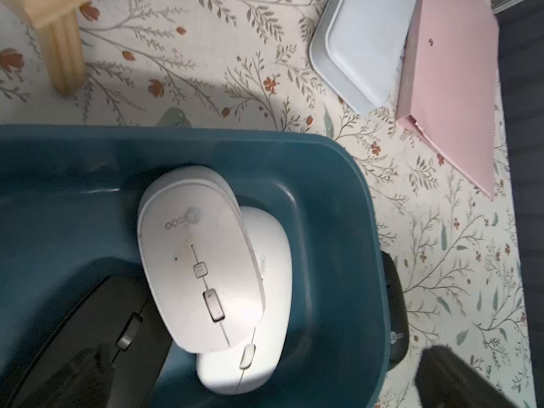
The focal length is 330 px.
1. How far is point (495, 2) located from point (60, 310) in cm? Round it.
81 centimetres
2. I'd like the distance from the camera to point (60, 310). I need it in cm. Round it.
17 centimetres
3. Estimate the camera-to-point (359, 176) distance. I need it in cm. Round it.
22 centimetres
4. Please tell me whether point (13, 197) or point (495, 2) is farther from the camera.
point (495, 2)
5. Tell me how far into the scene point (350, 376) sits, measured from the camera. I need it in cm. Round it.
22 centimetres
